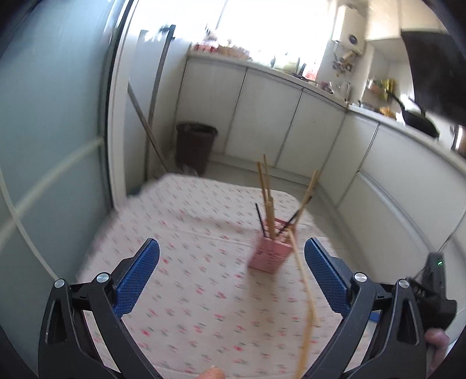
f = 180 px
For the cherry-print cloth at pixel 204,311 versus the pink perforated holder at pixel 271,253 in the camera frame, the vertical direction is down.
In this picture, the pink perforated holder at pixel 271,253 is positioned, with respect to the dark bin at pixel 194,140, to the right.
Sliding the dark bin at pixel 194,140 over to the pink perforated holder at pixel 271,253 would move it in the image in this vertical direction: down.
toward the dark bin at pixel 194,140, the camera-relative depth direction for the cherry-print cloth at pixel 204,311: farther
toward the dark bin at pixel 194,140, the camera-relative depth direction for the pink perforated holder at pixel 271,253: farther
